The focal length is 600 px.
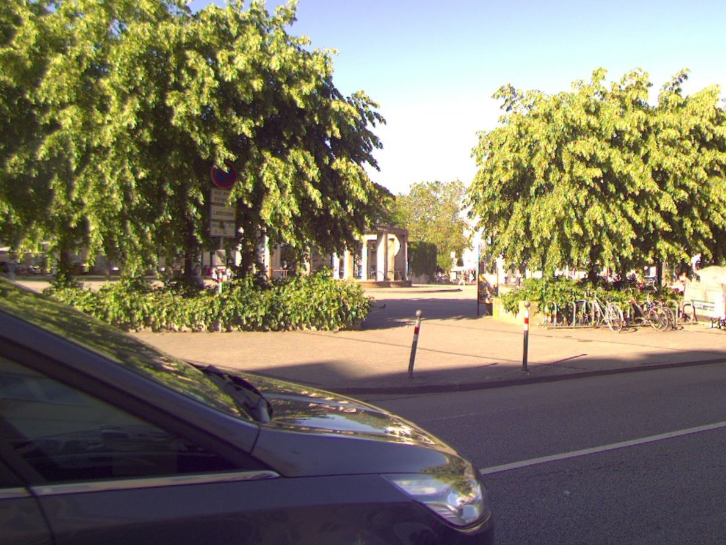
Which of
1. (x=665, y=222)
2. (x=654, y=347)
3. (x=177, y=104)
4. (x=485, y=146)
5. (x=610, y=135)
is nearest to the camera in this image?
(x=654, y=347)

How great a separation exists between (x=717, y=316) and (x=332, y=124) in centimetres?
1137

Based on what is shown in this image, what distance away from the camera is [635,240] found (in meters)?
16.5

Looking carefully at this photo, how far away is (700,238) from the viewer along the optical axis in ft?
58.0

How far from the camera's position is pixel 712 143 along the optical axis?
54.2ft

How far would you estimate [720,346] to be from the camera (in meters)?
11.4

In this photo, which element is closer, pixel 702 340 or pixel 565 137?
pixel 702 340

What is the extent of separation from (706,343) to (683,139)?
639 cm

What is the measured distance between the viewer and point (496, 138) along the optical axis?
1694cm

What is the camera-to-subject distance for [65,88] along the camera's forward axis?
1218 cm

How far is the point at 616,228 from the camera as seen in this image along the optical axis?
1509 cm

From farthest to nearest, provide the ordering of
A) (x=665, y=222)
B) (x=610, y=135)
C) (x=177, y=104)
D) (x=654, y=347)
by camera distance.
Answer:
(x=610, y=135) > (x=665, y=222) > (x=177, y=104) > (x=654, y=347)

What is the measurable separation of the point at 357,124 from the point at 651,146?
7970 mm

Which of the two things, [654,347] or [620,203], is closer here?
[654,347]

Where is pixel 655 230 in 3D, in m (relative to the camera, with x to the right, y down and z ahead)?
(8.40, -1.15, 16.28)

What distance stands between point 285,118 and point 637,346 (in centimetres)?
896

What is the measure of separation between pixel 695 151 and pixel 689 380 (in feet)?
35.7

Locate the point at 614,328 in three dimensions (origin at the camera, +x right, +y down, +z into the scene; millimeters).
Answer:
(6219, 1329, 14179)

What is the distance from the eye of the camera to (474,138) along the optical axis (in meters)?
17.0

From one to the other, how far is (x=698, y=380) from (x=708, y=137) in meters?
11.6

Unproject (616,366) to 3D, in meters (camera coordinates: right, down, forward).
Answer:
(4.27, 1.52, 9.65)

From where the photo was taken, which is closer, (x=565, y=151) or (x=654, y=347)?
(x=654, y=347)

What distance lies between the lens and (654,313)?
1494 centimetres
